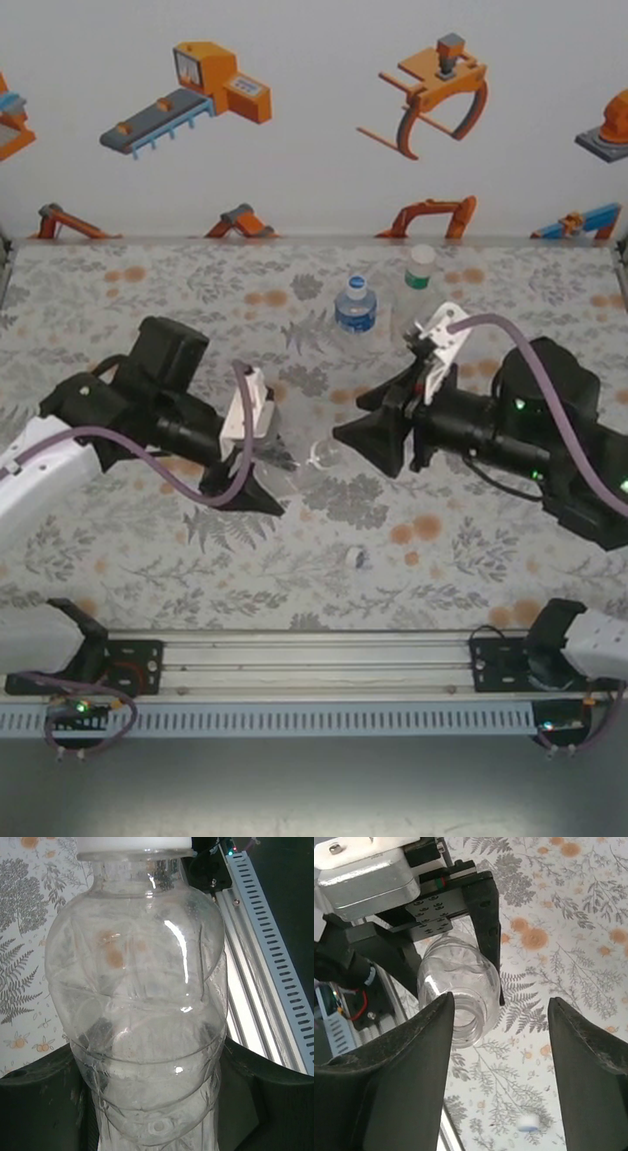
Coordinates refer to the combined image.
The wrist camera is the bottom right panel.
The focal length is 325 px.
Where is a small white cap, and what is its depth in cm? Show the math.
Location: (527, 1124)
Endpoints: (518, 1123), (539, 1123)
Apparent size = 539 − 518 = 21 px
True size ≈ 2.9 cm
Depth = focal length × true size ÷ apparent size = 325 × 2.9 ÷ 21 = 44.9 cm
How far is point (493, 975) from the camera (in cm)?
23.9
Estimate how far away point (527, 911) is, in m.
0.60
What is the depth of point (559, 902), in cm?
60.1
